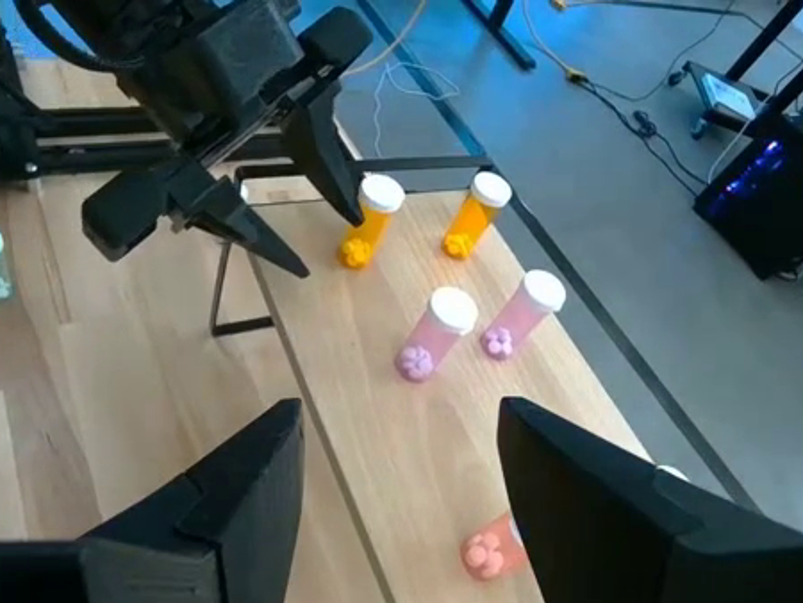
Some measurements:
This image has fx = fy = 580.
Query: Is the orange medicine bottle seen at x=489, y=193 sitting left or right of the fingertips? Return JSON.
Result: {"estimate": "right"}
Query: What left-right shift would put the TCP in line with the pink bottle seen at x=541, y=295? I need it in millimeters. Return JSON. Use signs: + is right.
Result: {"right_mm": 95}
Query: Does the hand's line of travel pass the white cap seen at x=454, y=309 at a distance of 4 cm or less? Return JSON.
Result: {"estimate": false}
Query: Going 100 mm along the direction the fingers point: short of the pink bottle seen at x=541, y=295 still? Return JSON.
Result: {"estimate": true}
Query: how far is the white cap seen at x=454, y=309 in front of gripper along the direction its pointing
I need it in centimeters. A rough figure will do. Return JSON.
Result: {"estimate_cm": 19}
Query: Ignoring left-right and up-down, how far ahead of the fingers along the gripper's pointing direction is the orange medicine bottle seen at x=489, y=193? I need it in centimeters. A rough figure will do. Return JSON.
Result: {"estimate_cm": 28}
